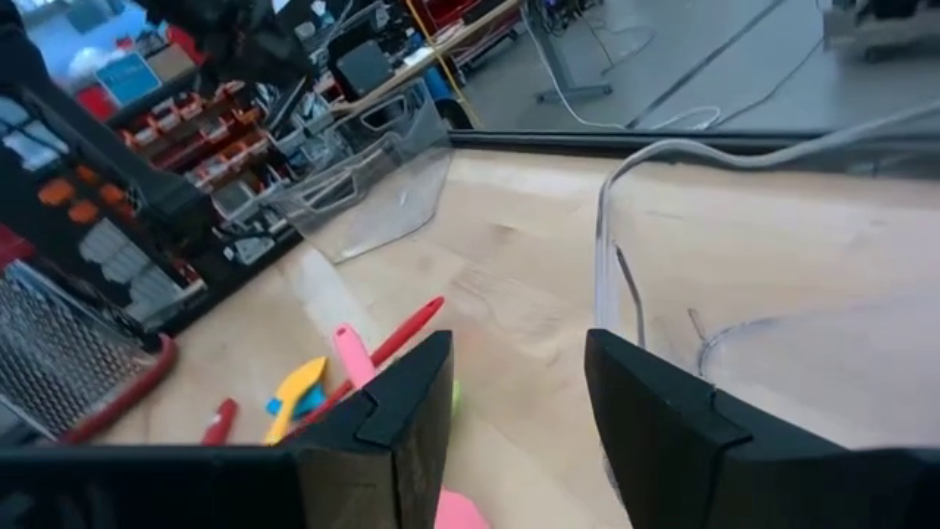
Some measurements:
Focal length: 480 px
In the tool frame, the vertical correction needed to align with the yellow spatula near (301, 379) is 16.1 centimetres down.
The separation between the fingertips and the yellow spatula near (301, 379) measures 31.6 centimetres.
